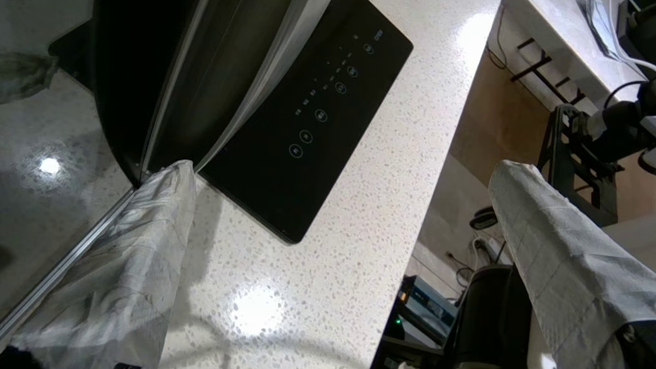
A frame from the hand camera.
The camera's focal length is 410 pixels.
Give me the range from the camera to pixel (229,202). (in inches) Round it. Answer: Roughly 12 inches from the viewpoint.
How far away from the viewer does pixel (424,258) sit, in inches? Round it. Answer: Roughly 60 inches.
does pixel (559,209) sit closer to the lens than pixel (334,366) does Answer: Yes
